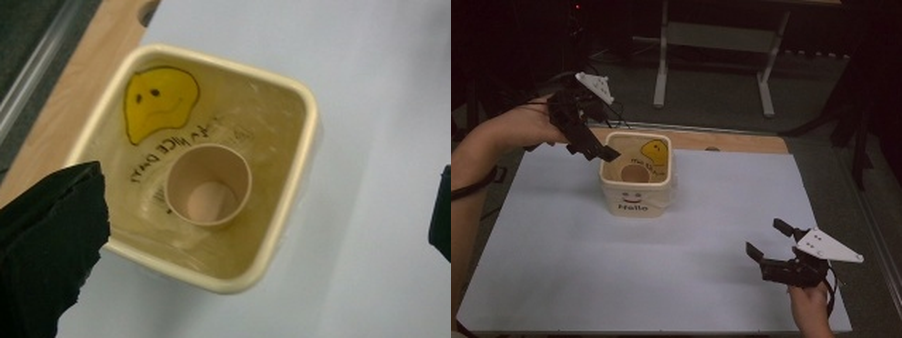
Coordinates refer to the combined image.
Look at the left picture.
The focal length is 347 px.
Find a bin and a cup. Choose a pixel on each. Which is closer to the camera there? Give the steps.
Bin: pixel (297, 118), depth ≈ 26.5 cm
Cup: pixel (207, 187), depth ≈ 37.8 cm
Comparison: 26.5 < 37.8
Answer: bin
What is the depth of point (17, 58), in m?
1.288
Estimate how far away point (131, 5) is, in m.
0.496
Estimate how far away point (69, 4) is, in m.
1.339
